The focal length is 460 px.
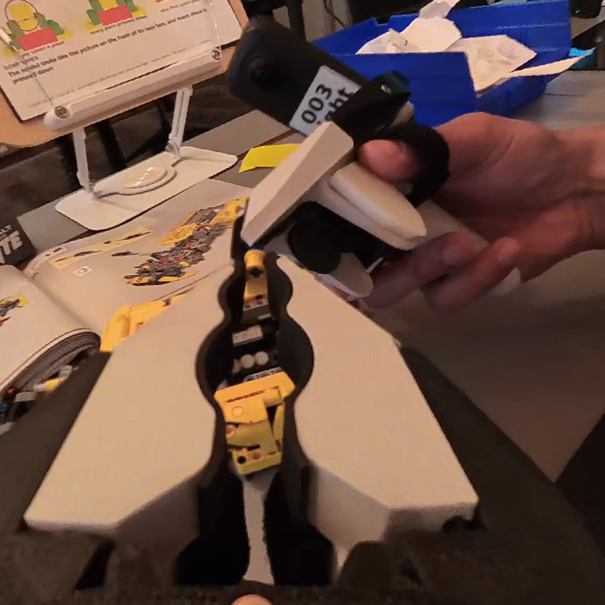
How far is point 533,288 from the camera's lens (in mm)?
326

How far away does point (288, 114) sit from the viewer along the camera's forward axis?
0.906 ft

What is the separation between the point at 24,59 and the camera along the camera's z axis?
0.425 metres

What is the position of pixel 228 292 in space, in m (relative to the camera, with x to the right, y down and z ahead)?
(-0.019, -0.003, 0.115)

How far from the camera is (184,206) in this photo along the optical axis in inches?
21.14

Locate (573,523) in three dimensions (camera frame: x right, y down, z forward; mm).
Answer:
(37, 31, 67)

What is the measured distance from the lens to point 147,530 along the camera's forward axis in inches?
2.46

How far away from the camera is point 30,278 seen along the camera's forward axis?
1.415 ft

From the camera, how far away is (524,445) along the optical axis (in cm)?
23.5

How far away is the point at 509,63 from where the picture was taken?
571 millimetres

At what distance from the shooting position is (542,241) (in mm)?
253
